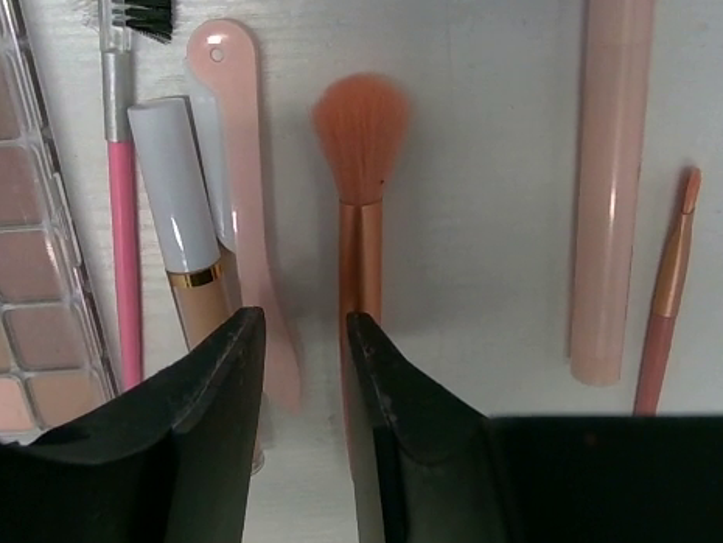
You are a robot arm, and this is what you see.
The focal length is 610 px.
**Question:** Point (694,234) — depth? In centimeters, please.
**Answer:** Approx. 15.9cm

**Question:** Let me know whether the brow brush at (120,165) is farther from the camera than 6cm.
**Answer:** Yes

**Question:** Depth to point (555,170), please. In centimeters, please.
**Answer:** Approx. 14.9cm

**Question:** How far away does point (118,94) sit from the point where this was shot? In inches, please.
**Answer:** Approx. 5.3in

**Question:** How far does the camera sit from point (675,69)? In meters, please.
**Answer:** Approx. 0.141m

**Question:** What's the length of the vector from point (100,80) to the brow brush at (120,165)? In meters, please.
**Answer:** Approx. 0.020m

